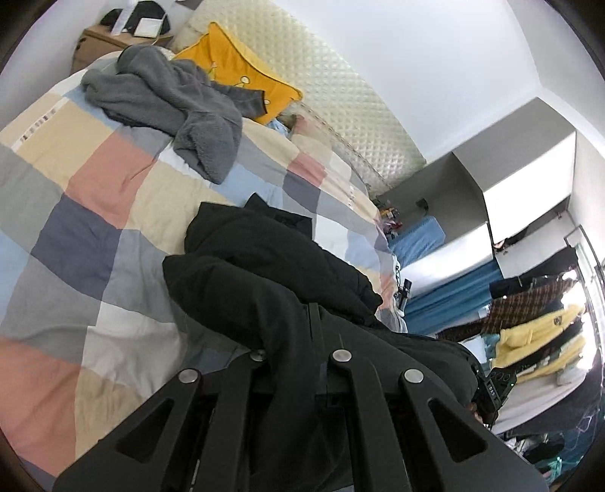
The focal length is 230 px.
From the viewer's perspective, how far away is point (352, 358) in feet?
0.283

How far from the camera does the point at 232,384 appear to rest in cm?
7.2

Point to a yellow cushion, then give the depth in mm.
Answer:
(246,72), 848 mm

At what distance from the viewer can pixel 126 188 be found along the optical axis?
1.288 feet

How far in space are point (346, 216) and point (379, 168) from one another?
0.657 m

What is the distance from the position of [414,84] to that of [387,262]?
1.127 m

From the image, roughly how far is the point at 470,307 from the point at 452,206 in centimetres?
102.7

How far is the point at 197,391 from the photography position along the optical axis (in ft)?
0.216

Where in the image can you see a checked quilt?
(95, 212)

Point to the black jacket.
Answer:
(272, 272)

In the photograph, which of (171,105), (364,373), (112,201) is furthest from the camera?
(171,105)

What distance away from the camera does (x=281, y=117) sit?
1.183 m

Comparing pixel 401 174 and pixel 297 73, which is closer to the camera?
pixel 297 73

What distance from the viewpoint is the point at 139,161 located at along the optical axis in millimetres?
442

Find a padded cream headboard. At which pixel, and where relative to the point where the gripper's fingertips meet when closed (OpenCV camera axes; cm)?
(340, 94), offset (23.1, -90.1, 95.0)

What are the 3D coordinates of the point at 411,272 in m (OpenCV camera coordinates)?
(0.946, 0.193, 1.807)

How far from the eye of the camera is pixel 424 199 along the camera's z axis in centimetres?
171.2

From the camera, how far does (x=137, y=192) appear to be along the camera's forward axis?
408 mm

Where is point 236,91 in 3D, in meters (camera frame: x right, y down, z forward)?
(-0.274, -0.681, 0.811)

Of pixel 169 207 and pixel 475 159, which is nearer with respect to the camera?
pixel 169 207

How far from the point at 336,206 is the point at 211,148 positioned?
25.06 inches
